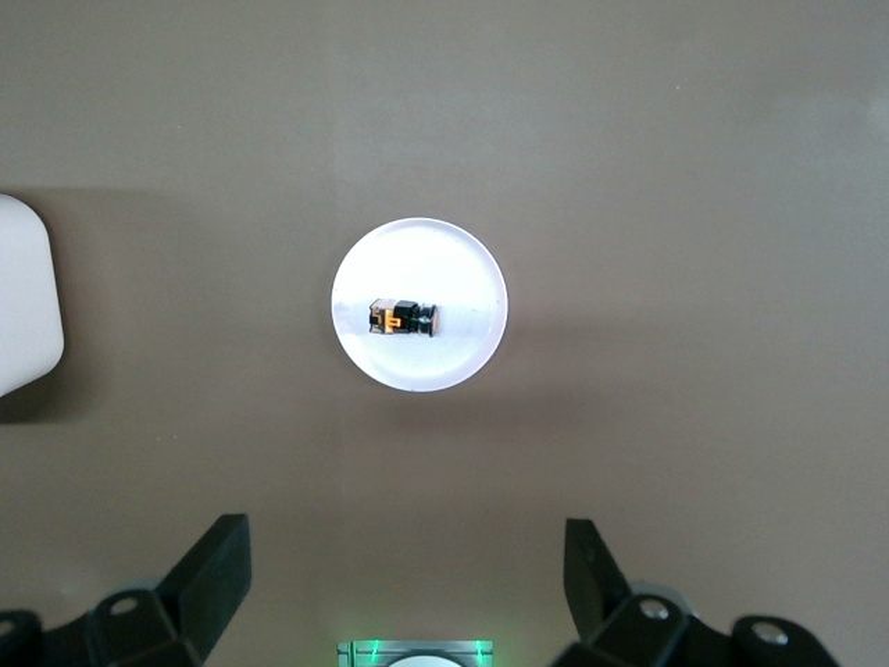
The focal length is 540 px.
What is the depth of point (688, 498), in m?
0.631
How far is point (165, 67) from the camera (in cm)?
53.5
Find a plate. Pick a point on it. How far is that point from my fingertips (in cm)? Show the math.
Where the fingertips would meet: pixel (412, 531), depth ≈ 16.4 cm
Plate: pixel (424, 260), depth ≈ 57.2 cm
Ahead = object depth - fingertip depth = 57.2 - 16.4 = 40.8 cm
Right of the fingertips ≈ -1.4 cm
Down from the fingertips ≈ -14.0 cm
Straight-line distance = sqrt(ahead^2 + right^2 + down^2) = sqrt(40.8^2 + (-1.4)^2 + (-14.0)^2) = 43.2 cm
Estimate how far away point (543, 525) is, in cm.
63.9
